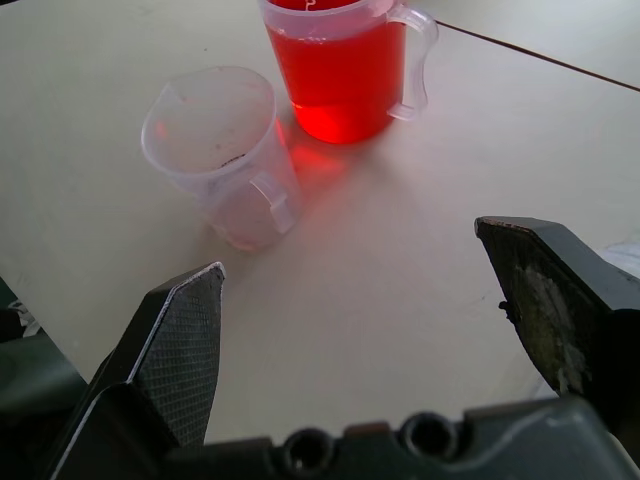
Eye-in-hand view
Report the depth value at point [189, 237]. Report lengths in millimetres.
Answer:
268 millimetres
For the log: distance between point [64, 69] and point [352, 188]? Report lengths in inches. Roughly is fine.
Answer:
13 inches
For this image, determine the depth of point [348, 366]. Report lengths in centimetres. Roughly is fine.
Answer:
21 centimetres
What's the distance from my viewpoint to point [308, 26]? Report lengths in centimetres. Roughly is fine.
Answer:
21 centimetres
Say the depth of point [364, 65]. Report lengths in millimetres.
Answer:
230 millimetres
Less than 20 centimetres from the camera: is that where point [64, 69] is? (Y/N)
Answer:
N
